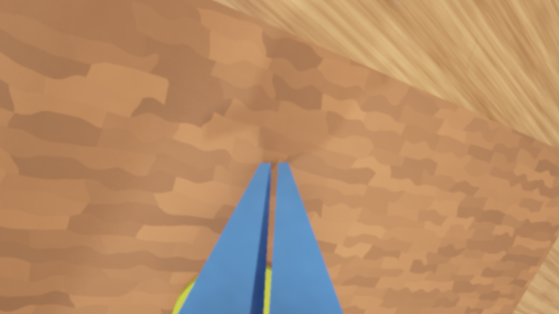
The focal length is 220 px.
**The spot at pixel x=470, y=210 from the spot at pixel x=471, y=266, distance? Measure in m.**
0.076 m.

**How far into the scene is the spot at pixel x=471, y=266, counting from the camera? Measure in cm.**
24.1 cm.

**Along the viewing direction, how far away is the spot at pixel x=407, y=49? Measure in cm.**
15.2 cm.

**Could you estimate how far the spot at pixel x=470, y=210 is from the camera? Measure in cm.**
21.5 cm.

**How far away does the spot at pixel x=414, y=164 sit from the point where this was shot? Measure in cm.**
18.1 cm.

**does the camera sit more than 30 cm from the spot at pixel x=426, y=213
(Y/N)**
N.

